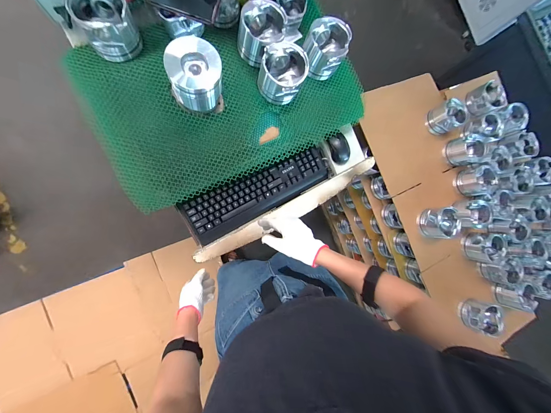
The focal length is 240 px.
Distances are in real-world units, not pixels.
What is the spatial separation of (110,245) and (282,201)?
1.172 meters

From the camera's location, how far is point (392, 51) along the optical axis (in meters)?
1.852

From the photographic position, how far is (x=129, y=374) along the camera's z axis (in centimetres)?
105.3

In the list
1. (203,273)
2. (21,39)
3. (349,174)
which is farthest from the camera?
(21,39)

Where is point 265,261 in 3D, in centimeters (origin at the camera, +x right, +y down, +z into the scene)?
(-3.8, 19.8, 85.2)

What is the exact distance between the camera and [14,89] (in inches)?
45.59

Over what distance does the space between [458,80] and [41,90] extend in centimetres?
206.7

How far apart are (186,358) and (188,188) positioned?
0.360m

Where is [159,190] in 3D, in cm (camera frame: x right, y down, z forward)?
(-27.8, -3.8, 57.0)

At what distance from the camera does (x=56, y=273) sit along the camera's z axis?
1.245 m

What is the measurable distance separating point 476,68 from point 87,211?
2101 mm

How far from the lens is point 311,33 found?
59.8 cm

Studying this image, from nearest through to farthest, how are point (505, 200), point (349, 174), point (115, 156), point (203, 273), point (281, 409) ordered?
point (281, 409)
point (115, 156)
point (203, 273)
point (349, 174)
point (505, 200)

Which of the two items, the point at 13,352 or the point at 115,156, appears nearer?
the point at 115,156

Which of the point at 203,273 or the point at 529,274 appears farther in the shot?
the point at 529,274

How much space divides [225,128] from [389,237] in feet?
2.700

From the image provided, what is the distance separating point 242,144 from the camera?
60.8cm

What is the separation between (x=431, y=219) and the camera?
2.876ft

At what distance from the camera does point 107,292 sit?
1066mm

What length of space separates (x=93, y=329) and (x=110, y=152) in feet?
3.092

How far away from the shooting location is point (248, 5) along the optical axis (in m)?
0.552

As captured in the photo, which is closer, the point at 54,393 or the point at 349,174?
the point at 349,174

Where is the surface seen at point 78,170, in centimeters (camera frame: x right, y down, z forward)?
(-105.0, -19.2, 126.7)
